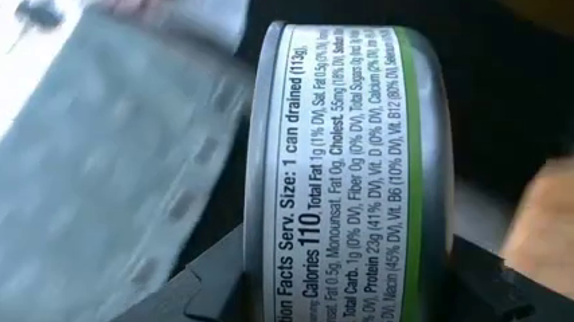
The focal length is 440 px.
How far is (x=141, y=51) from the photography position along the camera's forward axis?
3.813 ft

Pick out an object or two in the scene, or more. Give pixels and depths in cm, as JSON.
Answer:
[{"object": "green-banded tin", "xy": [338, 201], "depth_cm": 7.4}]

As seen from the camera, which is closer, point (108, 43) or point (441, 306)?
point (441, 306)

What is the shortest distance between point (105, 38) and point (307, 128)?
4.019 feet

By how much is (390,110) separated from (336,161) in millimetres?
14

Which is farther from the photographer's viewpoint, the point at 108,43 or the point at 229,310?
the point at 108,43

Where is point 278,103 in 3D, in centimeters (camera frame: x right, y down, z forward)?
(-0.1, -1.1, 8.0)

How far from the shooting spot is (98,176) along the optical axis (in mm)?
1108

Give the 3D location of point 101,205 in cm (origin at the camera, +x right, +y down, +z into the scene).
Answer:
(-46.1, 11.2, 109.9)

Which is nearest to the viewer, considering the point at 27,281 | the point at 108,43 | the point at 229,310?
the point at 229,310

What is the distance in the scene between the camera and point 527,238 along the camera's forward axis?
0.39 m

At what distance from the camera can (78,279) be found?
3.506 ft

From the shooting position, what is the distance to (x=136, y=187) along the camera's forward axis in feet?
3.66

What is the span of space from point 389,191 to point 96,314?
3.789 feet

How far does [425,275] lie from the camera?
74mm

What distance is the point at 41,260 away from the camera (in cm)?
106.4

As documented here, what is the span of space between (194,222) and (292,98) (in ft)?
3.55

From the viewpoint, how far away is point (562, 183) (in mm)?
386
